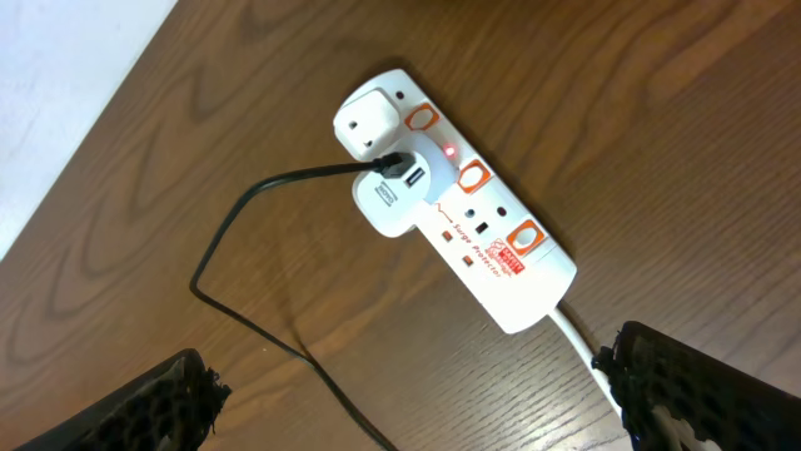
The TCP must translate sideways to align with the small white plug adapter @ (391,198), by 0.5 cm to the left.
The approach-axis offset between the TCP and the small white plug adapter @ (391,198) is 17.4 cm.
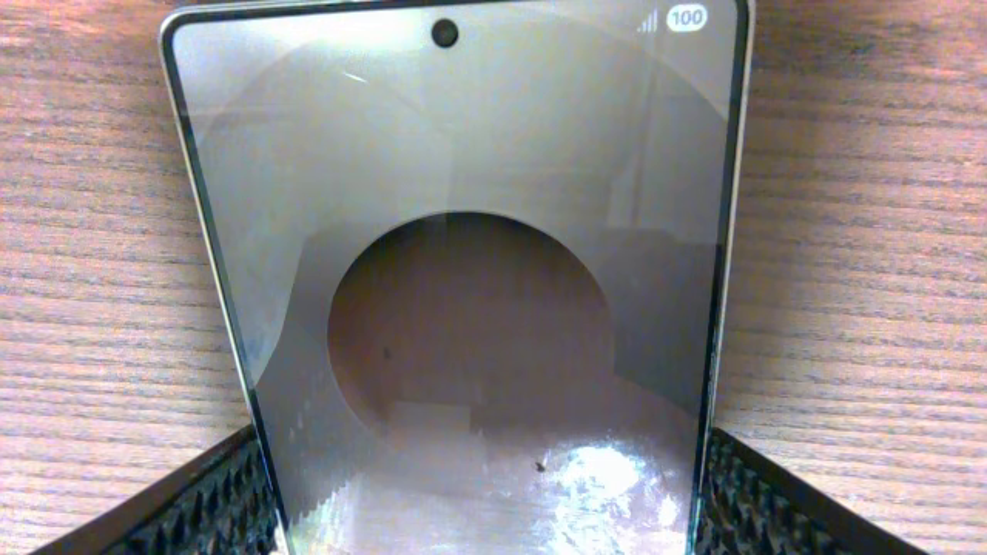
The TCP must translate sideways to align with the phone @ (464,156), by 0.4 cm to the left.
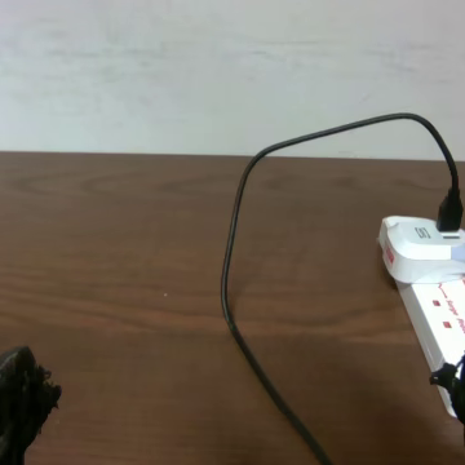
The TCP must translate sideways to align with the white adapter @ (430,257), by 14.2 cm to the right.
